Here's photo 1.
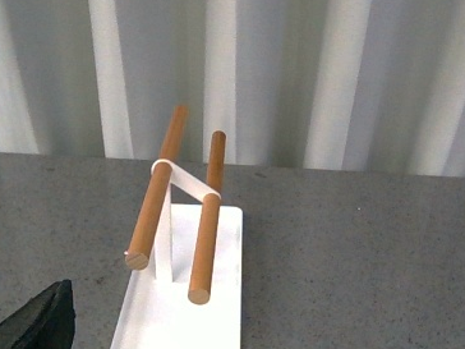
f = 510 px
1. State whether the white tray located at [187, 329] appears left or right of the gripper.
Left
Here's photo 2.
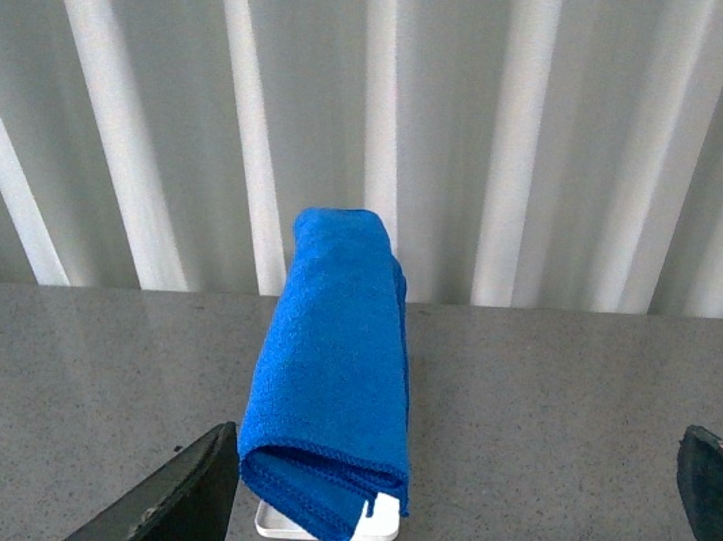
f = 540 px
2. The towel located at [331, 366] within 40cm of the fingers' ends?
Yes
